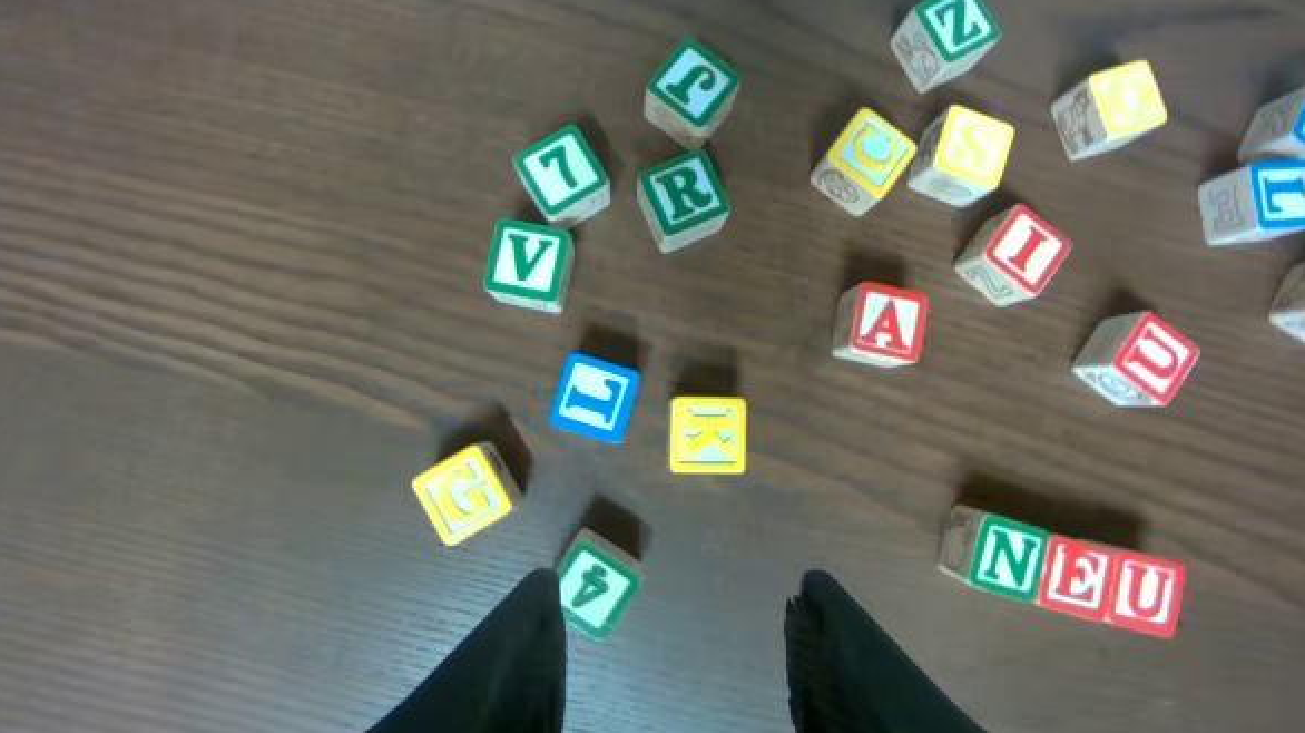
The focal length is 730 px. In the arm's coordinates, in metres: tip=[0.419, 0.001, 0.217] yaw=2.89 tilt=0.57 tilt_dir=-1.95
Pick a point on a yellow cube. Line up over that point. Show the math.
Yellow cube: pixel (707, 417)
Where the gripper would land: (627, 489)
Offset right in the image ~ 0.030 m
Offset up in the image ~ 0.031 m
Image right, in the arm's axes = (cos(yaw), sin(yaw)) = (cos(2.89), sin(2.89)) = (-0.969, 0.249)
Image up, in the arm's axes = (-sin(yaw), cos(yaw)) = (-0.249, -0.969)
Move = offset right * image right + offset up * image up = 0.030 * (-0.969, 0.249) + 0.031 * (-0.249, -0.969) = (-0.037, -0.023) m
Target = tip + move = (0.419, 0.001) + (-0.037, -0.023) = (0.382, -0.022) m
Distance to move = sqrt((-0.037)**2 + (-0.023)**2) = 0.044 m
Lined up before the move (within 0.02 m)? 0.044 >= 0.02, so no
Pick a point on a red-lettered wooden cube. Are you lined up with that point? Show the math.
Red-lettered wooden cube: pixel (1014, 255)
Where the gripper would land: (627, 489)
Offset right in the image ~ 0.161 m
Offset up in the image ~ 0.100 m
Image right, in the arm's axes = (cos(yaw), sin(yaw)) = (cos(2.89), sin(2.89)) = (-0.969, 0.249)
Image up, in the arm's axes = (-sin(yaw), cos(yaw)) = (-0.249, -0.969)
Move = offset right * image right + offset up * image up = 0.161 * (-0.969, 0.249) + 0.100 * (-0.249, -0.969) = (-0.181, -0.057) m
Target = tip + move = (0.419, 0.001) + (-0.181, -0.057) = (0.238, -0.056) m
Distance to move = sqrt((-0.181)**2 + (-0.057)**2) = 0.190 m
Lined up (within 0.02 m)? 0.190 >= 0.02, so no
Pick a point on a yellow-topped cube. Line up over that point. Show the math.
Yellow-topped cube: pixel (867, 161)
Where the gripper would land: (627, 489)
Offset right in the image ~ 0.098 m
Offset up in the image ~ 0.139 m
Image right, in the arm's axes = (cos(yaw), sin(yaw)) = (cos(2.89), sin(2.89)) = (-0.969, 0.249)
Image up, in the arm's axes = (-sin(yaw), cos(yaw)) = (-0.249, -0.969)
Move = offset right * image right + offset up * image up = 0.098 * (-0.969, 0.249) + 0.139 * (-0.249, -0.969) = (-0.130, -0.110) m
Target = tip + move = (0.419, 0.001) + (-0.130, -0.110) = (0.289, -0.109) m
Distance to move = sqrt((-0.130)**2 + (-0.110)**2) = 0.170 m
Lined up before the move (within 0.02 m)? 0.170 >= 0.02, so no
